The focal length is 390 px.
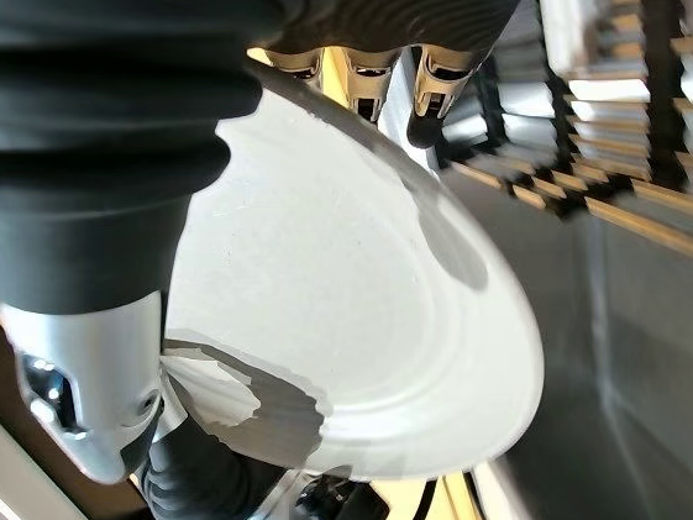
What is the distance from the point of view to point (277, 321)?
0.583 ft

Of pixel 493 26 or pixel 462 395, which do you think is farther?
pixel 462 395

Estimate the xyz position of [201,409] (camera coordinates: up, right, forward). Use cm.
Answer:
(-8.6, -8.3, 21.8)

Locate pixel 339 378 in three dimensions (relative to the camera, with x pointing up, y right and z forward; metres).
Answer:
(-0.060, -0.004, 0.196)

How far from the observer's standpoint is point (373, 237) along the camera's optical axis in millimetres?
125

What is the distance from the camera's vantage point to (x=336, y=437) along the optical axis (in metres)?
0.214

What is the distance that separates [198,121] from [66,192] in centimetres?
1.9

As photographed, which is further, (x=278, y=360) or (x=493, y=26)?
(x=278, y=360)

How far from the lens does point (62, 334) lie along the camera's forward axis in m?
0.067

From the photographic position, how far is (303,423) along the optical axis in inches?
8.56

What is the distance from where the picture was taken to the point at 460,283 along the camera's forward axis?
118mm

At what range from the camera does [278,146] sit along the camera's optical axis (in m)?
0.100

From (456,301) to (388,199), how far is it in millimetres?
47

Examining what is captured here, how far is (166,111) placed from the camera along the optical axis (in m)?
0.047

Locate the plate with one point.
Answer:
(342, 321)

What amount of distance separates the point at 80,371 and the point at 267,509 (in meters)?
0.206

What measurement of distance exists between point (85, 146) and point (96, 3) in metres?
0.015

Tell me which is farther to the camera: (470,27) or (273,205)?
(273,205)
